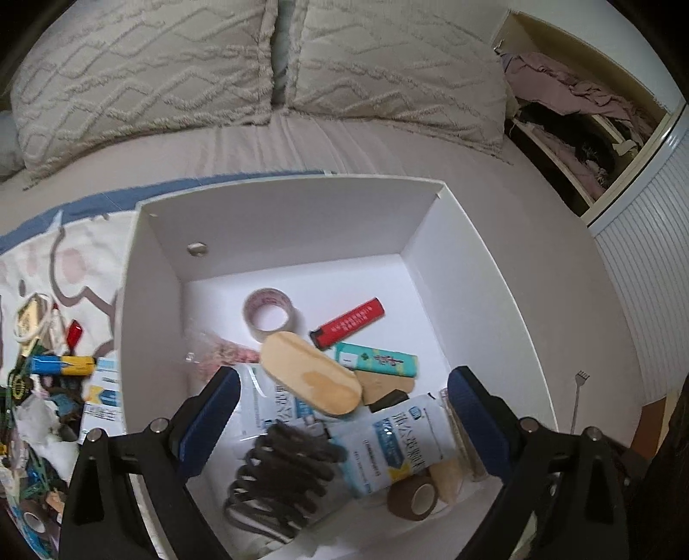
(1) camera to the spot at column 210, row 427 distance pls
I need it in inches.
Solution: 3 inches
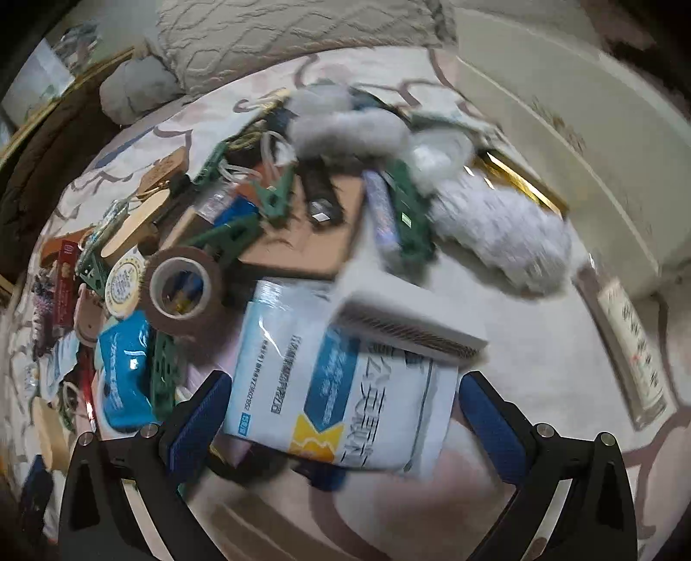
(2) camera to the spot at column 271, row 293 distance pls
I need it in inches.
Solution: 4 inches
